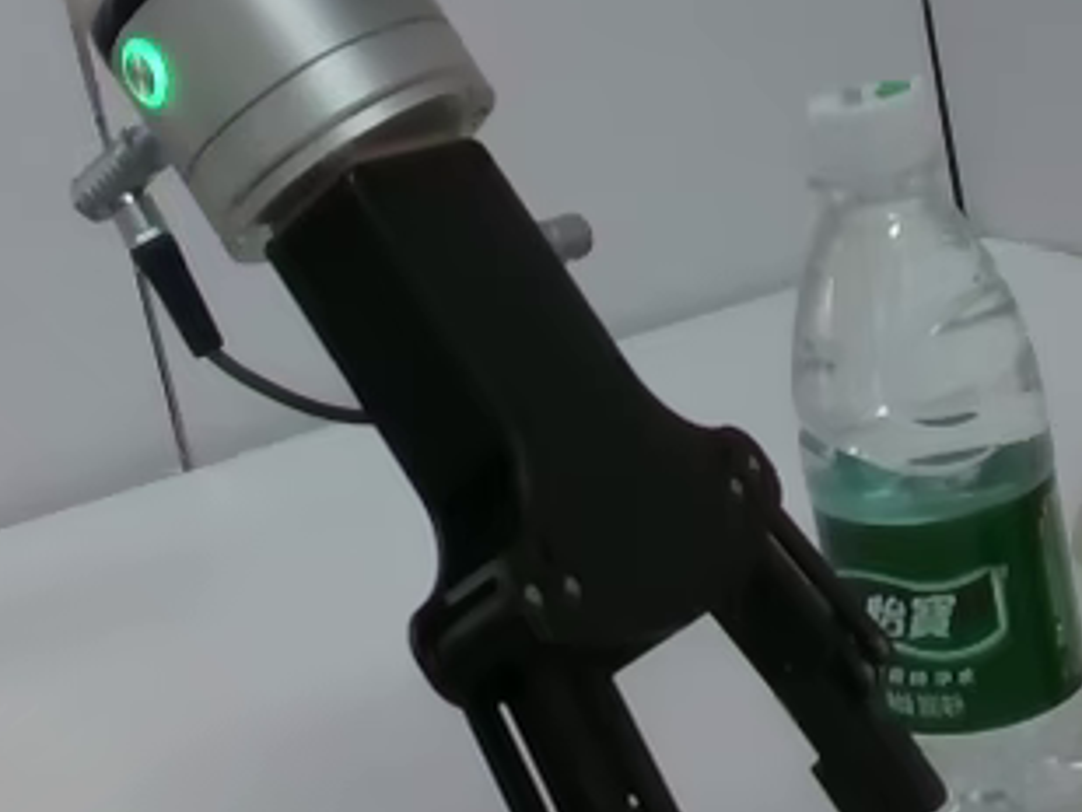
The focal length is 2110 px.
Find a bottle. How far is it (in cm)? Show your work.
Position in the image: (929, 456)
Endpoints: (806, 478), (1048, 438)
Apparent size = sqrt((1048 - 806)^2 + (478 - 438)^2) = 245 px
Real size ≈ 5.7 cm
Depth = focal length * real size / apparent size = 2110 * 5.7 / 245 = 49.1 cm
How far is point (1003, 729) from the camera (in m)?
0.500
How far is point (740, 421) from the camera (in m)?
0.850
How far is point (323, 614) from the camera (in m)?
0.731
